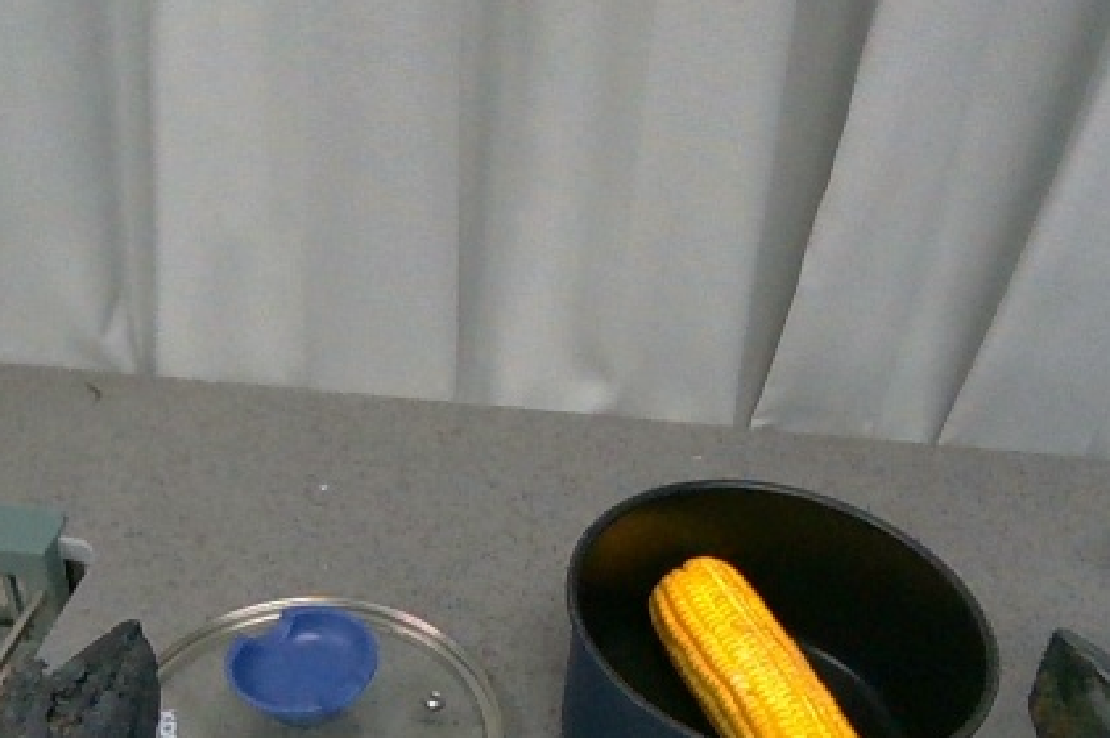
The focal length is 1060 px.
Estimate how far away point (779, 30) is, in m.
0.560
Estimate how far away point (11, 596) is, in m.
0.580
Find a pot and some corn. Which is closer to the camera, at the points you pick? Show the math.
Pot: at (887, 623), depth ≈ 47.5 cm
Corn: at (739, 662), depth ≈ 42.8 cm
Comparison: 42.8 < 47.5
Closer: corn
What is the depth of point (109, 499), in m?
0.607
